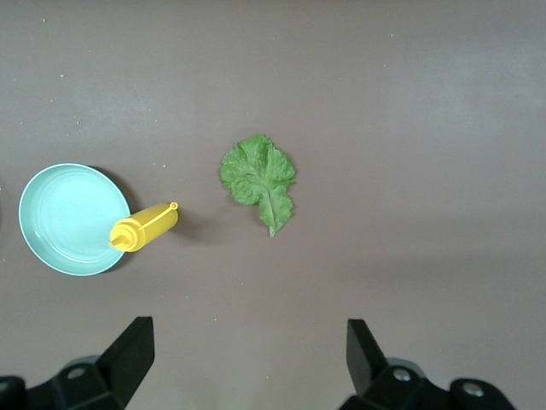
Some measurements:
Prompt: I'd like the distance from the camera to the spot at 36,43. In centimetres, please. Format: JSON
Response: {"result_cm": 54.2}

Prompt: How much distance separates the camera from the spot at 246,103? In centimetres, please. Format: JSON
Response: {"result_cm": 54.5}

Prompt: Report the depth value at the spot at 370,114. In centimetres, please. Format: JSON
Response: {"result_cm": 53.9}

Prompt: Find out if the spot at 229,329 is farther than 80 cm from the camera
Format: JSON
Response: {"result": false}

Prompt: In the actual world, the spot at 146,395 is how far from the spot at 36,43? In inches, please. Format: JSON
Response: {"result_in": 26.2}

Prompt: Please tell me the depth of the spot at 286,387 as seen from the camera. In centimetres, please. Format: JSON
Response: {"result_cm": 63.1}

